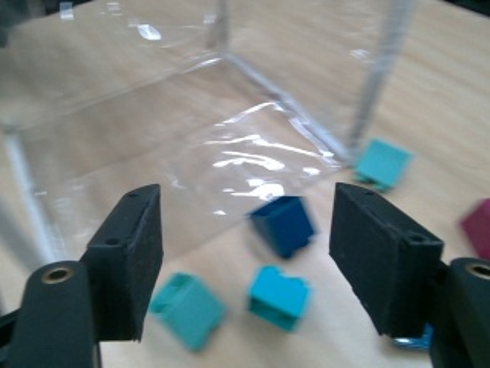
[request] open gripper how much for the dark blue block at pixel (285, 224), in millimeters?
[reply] 34 mm
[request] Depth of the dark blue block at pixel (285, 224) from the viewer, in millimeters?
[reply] 218 mm
